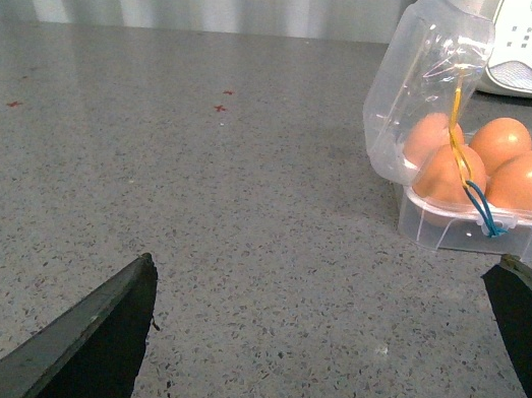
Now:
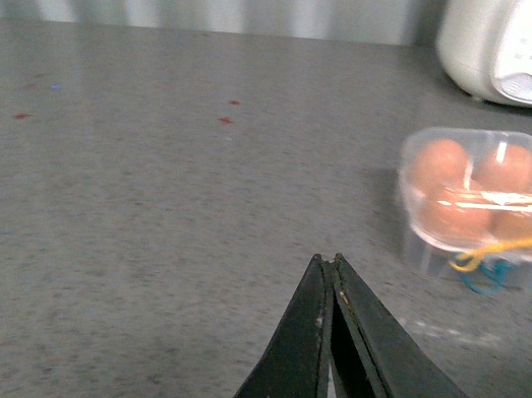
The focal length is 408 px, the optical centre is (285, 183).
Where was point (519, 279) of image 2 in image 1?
[515, 246]
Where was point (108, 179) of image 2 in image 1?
[100, 159]
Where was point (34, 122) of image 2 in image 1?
[26, 109]
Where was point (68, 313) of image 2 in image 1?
[56, 279]
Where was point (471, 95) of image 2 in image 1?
hidden
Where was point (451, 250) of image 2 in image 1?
[444, 215]
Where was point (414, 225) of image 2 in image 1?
[408, 194]
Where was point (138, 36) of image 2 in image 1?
[134, 35]
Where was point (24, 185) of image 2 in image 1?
[15, 165]
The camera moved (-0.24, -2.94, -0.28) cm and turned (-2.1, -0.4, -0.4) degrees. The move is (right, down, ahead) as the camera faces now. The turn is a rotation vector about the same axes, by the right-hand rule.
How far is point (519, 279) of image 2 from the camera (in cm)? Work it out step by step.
In image 1: (515, 246)
Lens distortion: small
Corrected for the turn = (515, 246) rotated by (2.1, 0.4, 0.4) degrees = (517, 233)
Parallax in y = 233 - 279 = -46 px
Pixels from centre = 233 - 183 = 50 px
Depth = (focal length * move down - pixels from centre * move ahead) / parallax = (408 * (-2.94) - 50 * (-0.28)) / (-46) = (-1199.52 - (-14)) / (-46) = -1185.52 / (-46) = 25.8 cm
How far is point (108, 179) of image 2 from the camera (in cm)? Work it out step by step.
In image 1: (100, 159)
Lens distortion: small
Corrected for the turn = (100, 159) rotated by (2.1, 0.4, 0.4) degrees = (103, 143)
Parallax in y = 143 - 179 = -36 px
Pixels from centre = 143 - 183 = -40 px
Depth = (focal length * move down - pixels from centre * move ahead) / parallax = (408 * (-2.94) - (-40) * (-0.28)) / (-36) = (-1199.52 - 11.2) / (-36) = -1210.72 / (-36) = 33.6 cm
